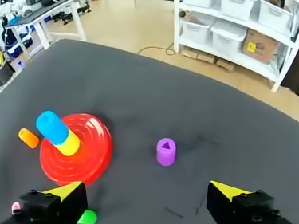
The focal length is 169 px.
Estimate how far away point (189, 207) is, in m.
0.27
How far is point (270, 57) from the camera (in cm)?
119.3
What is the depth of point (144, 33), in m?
1.95
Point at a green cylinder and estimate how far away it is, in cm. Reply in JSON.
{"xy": [87, 217], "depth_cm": 23.8}
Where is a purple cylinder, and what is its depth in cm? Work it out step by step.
Position in the image: (167, 151)
Endpoints: (156, 152), (176, 152)
Span in pixels = 176 − 156 = 20 px
True span ≈ 3.3 cm
Distance = focal length × true span / span in pixels = 169 × 3.3 / 20 = 27.9 cm
